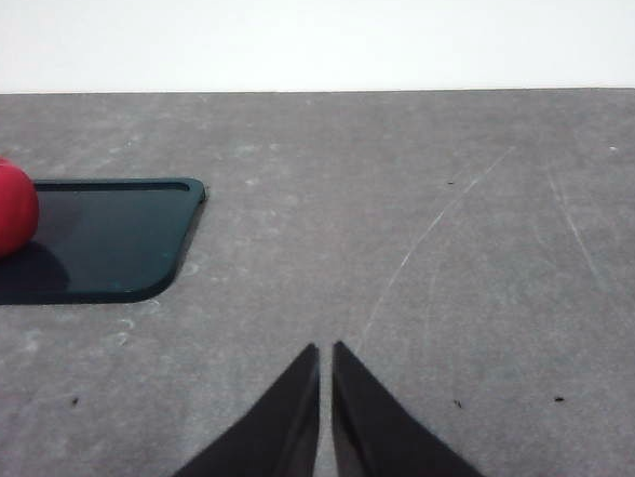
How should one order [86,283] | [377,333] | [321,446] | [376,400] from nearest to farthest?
[376,400], [321,446], [377,333], [86,283]

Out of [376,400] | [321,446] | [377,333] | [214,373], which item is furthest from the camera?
[377,333]

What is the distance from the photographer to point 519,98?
0.65m

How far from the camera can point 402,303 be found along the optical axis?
31.2 cm

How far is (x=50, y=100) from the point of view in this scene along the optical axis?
65.8 cm

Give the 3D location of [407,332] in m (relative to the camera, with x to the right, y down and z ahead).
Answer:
(0.054, 0.056, 0.290)

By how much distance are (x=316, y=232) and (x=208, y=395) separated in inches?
6.51

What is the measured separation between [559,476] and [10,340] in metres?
0.30

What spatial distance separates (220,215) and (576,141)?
395 mm

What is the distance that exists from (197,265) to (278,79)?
40.8cm

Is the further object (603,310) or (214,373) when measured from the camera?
(603,310)

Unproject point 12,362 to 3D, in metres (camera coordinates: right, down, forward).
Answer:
(-0.170, 0.069, 0.273)

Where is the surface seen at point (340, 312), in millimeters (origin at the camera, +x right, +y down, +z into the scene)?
(15, 46, 306)

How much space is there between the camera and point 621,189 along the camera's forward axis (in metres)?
0.44

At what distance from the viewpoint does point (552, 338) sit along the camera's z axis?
285 millimetres

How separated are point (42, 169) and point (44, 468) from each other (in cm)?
34.3

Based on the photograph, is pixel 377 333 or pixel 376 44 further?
pixel 376 44

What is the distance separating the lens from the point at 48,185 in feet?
1.44

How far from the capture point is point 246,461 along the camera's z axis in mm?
73

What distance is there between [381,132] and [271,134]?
0.413 ft

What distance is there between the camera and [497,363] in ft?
0.88

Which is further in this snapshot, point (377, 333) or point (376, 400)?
point (377, 333)

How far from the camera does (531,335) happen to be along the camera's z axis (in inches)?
11.27
